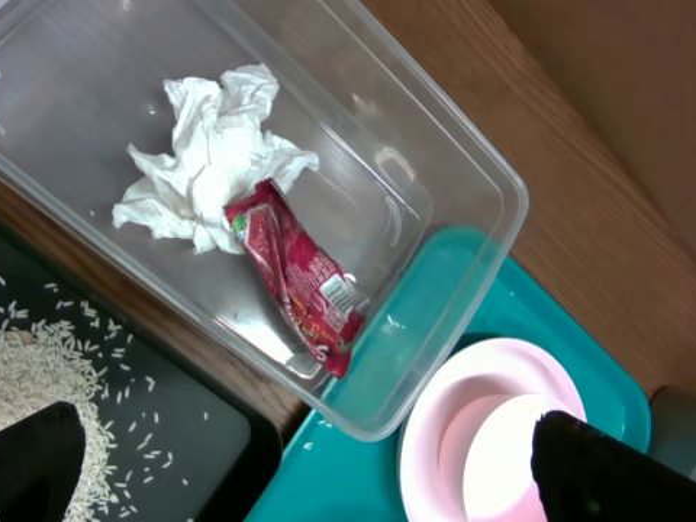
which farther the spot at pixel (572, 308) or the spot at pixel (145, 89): The spot at pixel (572, 308)
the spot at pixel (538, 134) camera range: 45.6 centimeters
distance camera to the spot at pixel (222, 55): 32.7 centimeters
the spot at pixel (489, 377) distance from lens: 39.3 centimeters
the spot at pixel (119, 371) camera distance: 28.5 centimeters
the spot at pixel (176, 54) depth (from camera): 31.3 centimeters
